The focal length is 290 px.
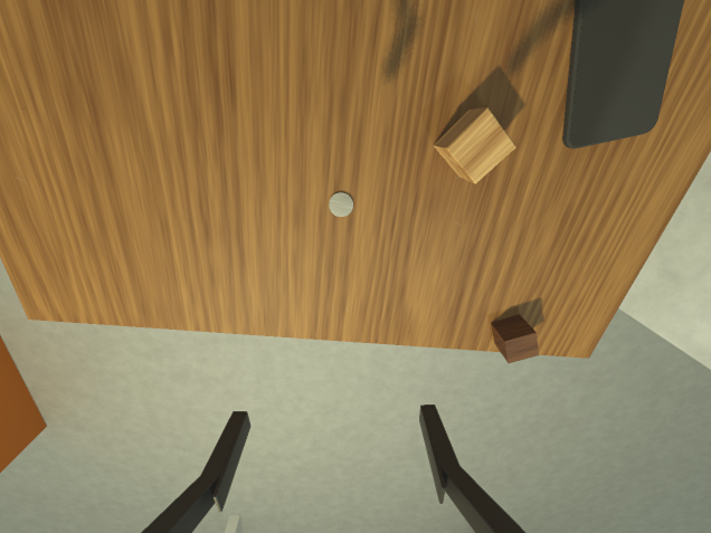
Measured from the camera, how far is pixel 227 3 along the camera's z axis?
209mm

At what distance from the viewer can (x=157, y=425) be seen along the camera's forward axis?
1.549 m

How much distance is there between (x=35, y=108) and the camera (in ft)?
0.767

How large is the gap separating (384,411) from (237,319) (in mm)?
1445

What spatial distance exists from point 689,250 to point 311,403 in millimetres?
1494

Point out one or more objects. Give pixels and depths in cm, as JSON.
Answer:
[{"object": "coin", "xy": [341, 205], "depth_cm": 27.1}, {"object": "cube", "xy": [474, 144], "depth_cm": 21.8}, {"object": "phone", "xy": [618, 67], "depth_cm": 22.5}]

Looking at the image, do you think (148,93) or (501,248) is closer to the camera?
(148,93)

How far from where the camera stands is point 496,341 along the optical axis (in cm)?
33.6

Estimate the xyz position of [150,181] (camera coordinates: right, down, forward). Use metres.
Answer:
(-0.183, -0.076, 0.260)

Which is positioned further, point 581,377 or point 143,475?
point 143,475

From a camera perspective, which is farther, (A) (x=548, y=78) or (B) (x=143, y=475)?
(B) (x=143, y=475)

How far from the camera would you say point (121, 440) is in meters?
1.596

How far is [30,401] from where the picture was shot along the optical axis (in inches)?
56.33

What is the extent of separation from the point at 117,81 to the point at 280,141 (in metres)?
0.128

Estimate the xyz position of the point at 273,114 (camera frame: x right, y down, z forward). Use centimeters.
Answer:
(-6.8, -12.5, 24.0)

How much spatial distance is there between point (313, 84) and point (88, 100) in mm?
179

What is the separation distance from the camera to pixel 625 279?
31.6 centimetres

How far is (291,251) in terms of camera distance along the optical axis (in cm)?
29.2
